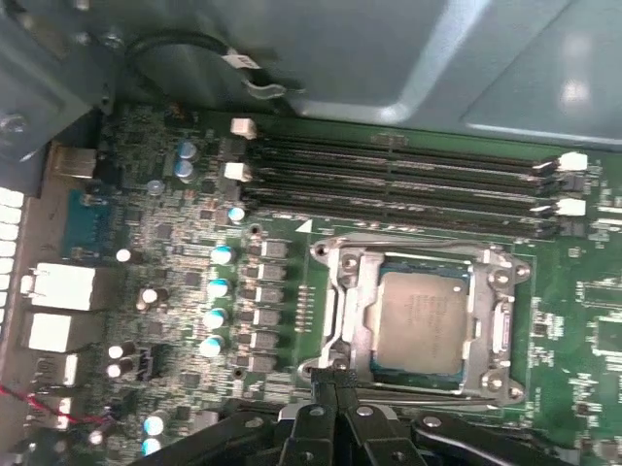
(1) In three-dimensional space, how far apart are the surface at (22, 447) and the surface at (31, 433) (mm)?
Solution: 8 millimetres
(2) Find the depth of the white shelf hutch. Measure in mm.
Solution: not in this picture
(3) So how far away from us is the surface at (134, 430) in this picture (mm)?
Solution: 176 millimetres
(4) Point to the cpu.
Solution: (420, 323)
